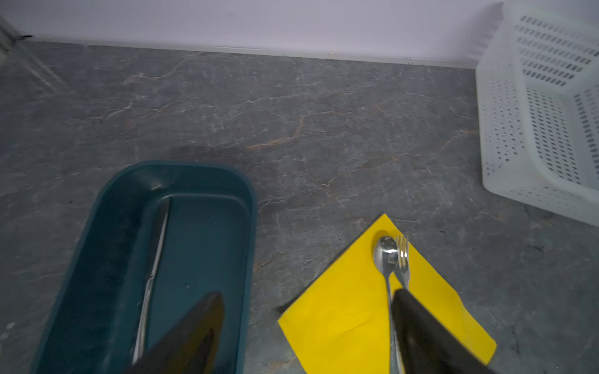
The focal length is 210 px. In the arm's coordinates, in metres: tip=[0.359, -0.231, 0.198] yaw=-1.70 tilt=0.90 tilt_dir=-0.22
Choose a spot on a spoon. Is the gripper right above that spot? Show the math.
Spoon: pixel (385, 255)
Spot straight below the gripper: (284, 294)
Gap right in the picture ~ 0.128 m
Gap up in the picture ~ 0.042 m
Picture right, in the arm's axes = (cos(yaw), sin(yaw)) = (cos(-1.70), sin(-1.70)) = (-0.129, -0.992)
Picture up, in the arm's axes = (-sin(yaw), cos(yaw)) = (0.992, -0.129)
Move = gap right * picture right + gap up * picture up = 0.128 * (-0.129, -0.992) + 0.042 * (0.992, -0.129) = (0.025, -0.132) m
Goal = tip + move = (0.359, -0.231) + (0.025, -0.132) = (0.384, -0.363) m
Distance to move = sqrt(0.025**2 + (-0.132)**2) = 0.134 m
Lined up (within 0.02 m)? 0.134 >= 0.02, so no
